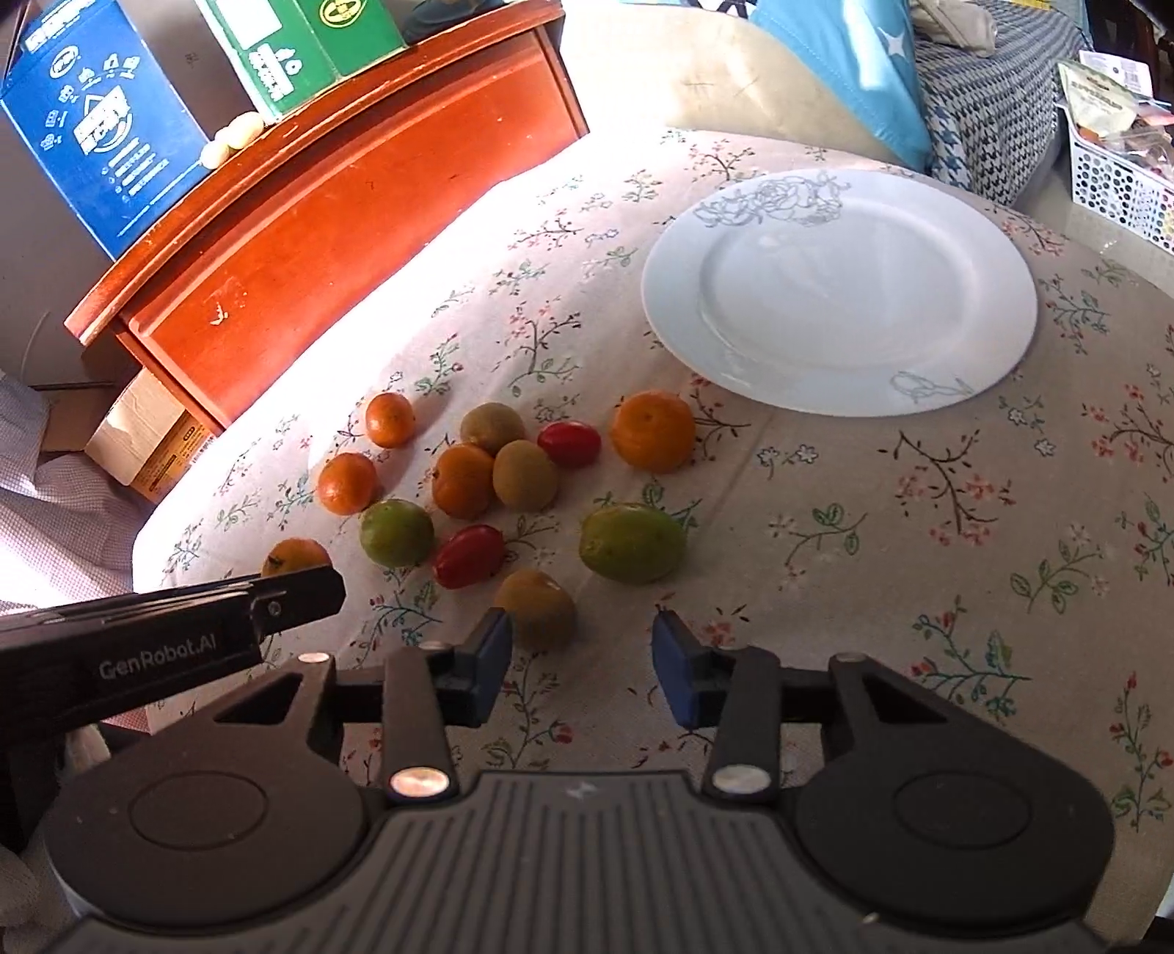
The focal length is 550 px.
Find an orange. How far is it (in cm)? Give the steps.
Pixel: (654, 428)
Edge pixels: (614, 419), (693, 441)
Size in the image = √((693 - 614)² + (441 - 419)²) = 82 px
Actual size ≈ 3.3 cm
Distance from the camera = focal length × actual size / size in the image = 550 × 3.3 / 82 = 22.1 cm
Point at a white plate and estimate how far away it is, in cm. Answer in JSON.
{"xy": [850, 293], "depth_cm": 23.2}
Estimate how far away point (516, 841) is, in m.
0.05
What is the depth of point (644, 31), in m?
0.33
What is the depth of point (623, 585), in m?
0.20
